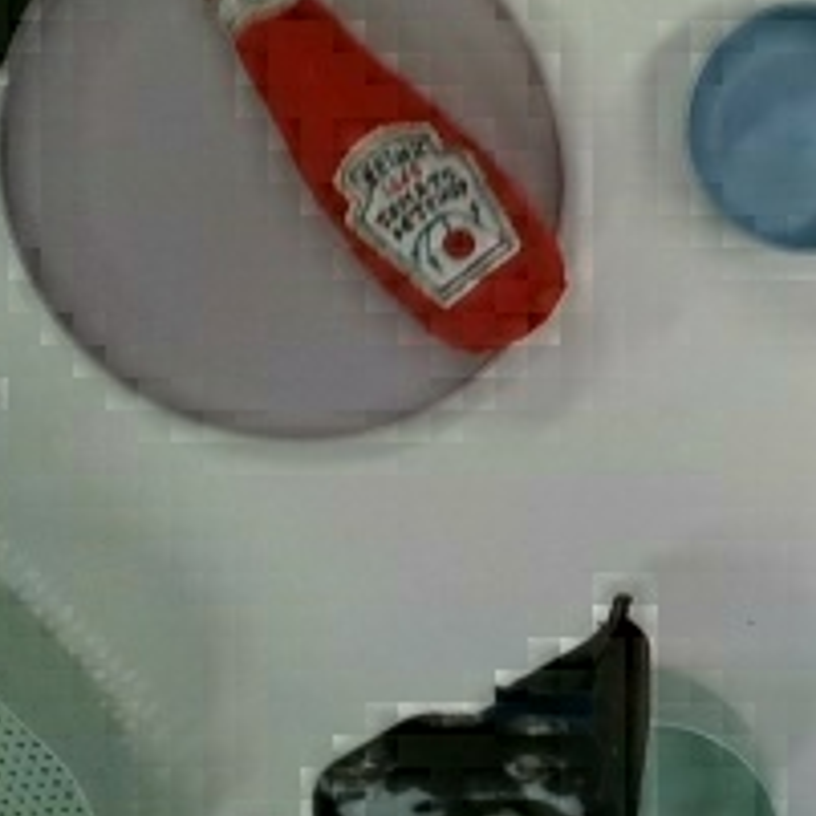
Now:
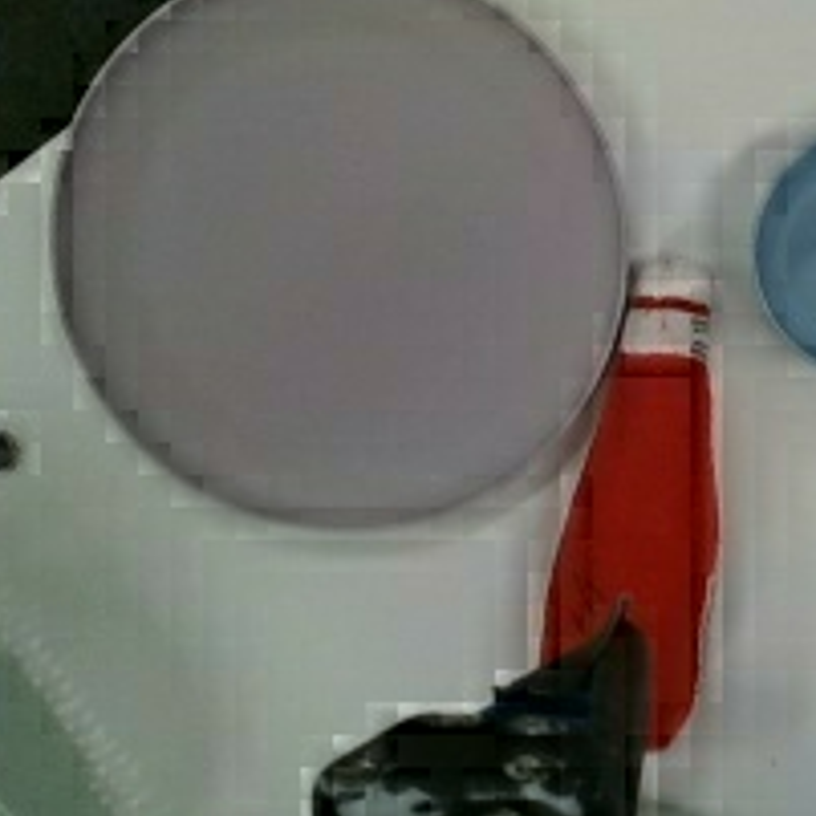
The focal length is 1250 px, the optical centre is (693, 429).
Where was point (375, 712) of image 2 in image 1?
out of view
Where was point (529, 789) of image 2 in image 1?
on the gripper
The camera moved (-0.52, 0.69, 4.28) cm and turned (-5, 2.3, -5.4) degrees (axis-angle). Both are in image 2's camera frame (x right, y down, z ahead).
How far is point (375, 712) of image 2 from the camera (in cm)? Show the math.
Match in image 1: out of view, so can't triangulate
Depth ~ 54.3 cm
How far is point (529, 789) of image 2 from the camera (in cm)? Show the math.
Match in image 1: it moves with the camera, so can't triangulate
Depth ~ 11.0 cm
